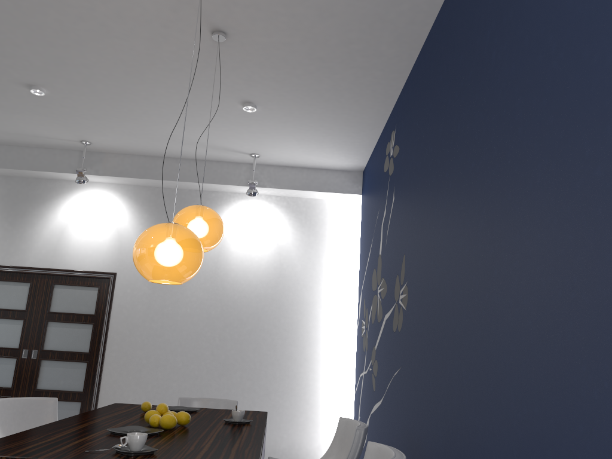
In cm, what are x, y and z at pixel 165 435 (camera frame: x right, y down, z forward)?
(-69, 101, 260)

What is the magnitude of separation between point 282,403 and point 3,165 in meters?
4.44

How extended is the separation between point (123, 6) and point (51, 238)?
384cm

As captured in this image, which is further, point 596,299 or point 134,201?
point 134,201

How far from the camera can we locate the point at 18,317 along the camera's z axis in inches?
251

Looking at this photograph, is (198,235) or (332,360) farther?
(332,360)

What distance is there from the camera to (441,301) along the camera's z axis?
3042 millimetres

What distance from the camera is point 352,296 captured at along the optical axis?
261 inches

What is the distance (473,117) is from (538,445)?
63.2 inches

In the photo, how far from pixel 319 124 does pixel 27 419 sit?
3599 millimetres

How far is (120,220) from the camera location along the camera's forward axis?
669 cm

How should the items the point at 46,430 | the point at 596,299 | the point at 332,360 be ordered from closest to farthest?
the point at 596,299 → the point at 46,430 → the point at 332,360

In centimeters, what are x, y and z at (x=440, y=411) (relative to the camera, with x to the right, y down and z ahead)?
(74, 100, 292)

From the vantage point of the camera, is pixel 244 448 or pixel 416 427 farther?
pixel 416 427

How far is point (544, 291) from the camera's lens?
1.87 m

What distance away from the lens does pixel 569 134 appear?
1771mm

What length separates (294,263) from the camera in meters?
6.68

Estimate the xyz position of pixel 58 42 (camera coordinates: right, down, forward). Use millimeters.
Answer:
(-1961, -1482, 4205)

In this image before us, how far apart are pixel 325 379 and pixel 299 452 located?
88cm

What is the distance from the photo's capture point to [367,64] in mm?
4250

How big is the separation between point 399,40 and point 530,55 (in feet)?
6.34

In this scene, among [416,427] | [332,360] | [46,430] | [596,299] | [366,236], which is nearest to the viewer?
[596,299]

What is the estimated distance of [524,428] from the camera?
1943 mm
